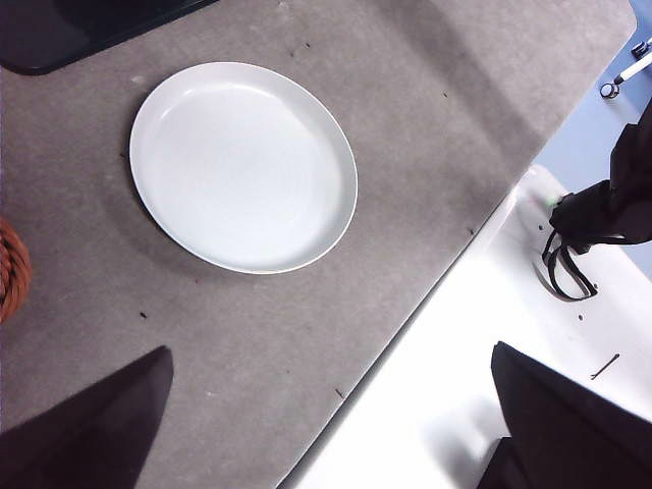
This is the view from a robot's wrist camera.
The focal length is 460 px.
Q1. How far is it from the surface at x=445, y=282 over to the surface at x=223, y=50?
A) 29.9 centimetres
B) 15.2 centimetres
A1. A

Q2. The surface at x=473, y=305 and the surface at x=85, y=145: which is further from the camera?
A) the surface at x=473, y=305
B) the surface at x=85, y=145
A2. A

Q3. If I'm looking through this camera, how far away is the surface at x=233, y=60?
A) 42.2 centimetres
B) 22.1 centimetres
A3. A

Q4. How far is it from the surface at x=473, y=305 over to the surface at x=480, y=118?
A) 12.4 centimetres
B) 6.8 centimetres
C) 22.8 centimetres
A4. C

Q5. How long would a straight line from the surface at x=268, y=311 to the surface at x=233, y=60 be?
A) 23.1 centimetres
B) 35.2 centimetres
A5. A

